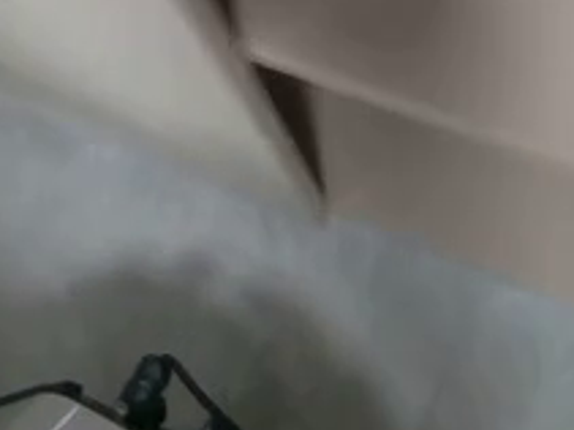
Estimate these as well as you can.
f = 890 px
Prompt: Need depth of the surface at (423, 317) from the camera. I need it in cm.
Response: Approx. 80.0 cm

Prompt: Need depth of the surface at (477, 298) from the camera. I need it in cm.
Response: Approx. 78.6 cm

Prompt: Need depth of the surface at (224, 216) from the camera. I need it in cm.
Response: Approx. 86.5 cm

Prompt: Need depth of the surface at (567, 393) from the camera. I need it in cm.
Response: Approx. 75.7 cm

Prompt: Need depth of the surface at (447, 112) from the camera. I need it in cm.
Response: Approx. 45.8 cm

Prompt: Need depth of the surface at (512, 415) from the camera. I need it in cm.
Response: Approx. 76.4 cm

